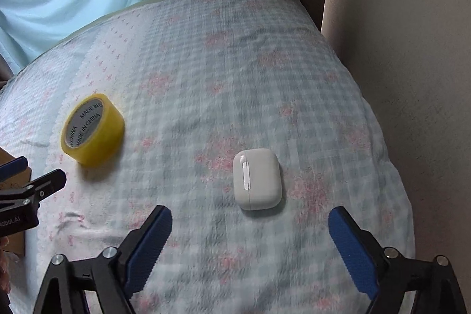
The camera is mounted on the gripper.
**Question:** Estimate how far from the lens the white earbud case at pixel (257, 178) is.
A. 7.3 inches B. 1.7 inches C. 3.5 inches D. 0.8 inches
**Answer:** A

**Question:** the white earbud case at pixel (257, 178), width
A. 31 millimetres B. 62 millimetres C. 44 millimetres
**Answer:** C

